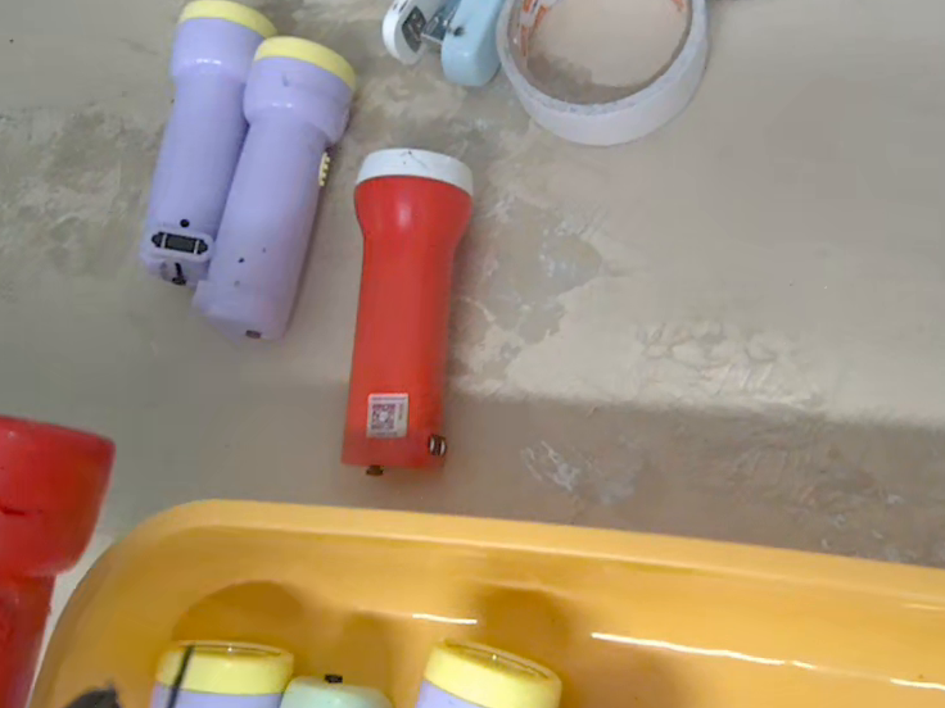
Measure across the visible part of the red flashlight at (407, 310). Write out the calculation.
Physical span: about 11.4 cm
Opposite edges: (400, 467), (415, 151)
Apparent span = sqrt((415 - 400)^2 + (467 - 151)^2) = 316 px
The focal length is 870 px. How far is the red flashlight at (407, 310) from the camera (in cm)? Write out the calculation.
Depth = focal length * physical span / apparent span = 870 * 11.4 / 316 = 31.4 cm
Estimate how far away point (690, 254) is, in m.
0.35
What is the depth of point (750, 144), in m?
0.36
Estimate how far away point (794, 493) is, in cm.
31.1
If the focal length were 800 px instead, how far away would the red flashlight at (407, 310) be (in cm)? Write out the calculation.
Depth = focal length * physical span / apparent span = 800 * 11.4 / 316 = 28.9 cm
